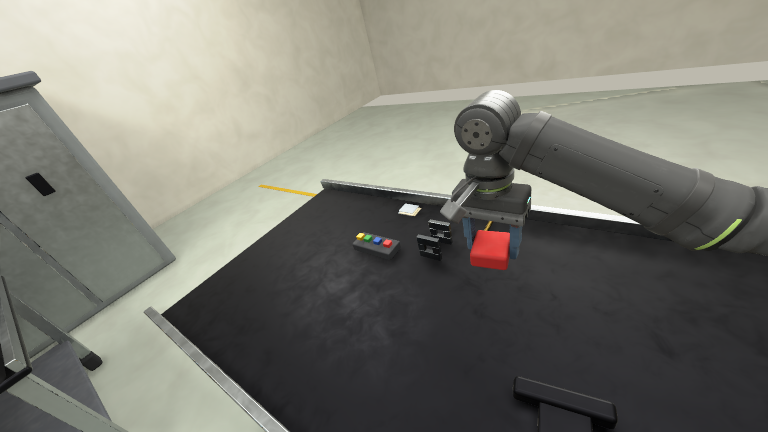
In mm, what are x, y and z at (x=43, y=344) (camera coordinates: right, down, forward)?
(-2762, 1042, 2430)

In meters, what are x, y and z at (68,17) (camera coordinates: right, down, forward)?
(-3.213, -2.021, 3.051)

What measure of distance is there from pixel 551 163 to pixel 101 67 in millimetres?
4700

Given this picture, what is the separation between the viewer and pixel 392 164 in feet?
12.594

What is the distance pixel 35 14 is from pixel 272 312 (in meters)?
4.172

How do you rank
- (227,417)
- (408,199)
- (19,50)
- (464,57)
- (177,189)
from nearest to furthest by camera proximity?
(408,199) < (227,417) < (19,50) < (177,189) < (464,57)

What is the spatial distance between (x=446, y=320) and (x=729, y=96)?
460.9cm

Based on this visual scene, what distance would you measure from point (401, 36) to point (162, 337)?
20.852 ft

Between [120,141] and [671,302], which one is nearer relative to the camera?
[671,302]

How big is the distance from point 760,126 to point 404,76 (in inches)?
212.83

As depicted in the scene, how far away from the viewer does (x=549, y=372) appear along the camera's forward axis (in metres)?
0.674

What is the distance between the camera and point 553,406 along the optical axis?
1.953 feet

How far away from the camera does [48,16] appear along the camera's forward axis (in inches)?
115.97

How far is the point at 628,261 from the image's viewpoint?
0.863 meters

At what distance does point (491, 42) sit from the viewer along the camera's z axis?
5.325 m

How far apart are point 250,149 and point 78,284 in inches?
112.15

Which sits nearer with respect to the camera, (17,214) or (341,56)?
(17,214)

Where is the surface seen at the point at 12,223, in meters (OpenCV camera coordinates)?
(-2.722, 0.055, 2.195)

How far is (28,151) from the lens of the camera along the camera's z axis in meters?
2.196

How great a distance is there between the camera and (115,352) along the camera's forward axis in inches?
88.13

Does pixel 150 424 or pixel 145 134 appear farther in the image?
pixel 145 134

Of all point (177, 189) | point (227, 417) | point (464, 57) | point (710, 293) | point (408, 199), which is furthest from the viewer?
point (464, 57)

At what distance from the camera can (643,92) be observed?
3866 mm
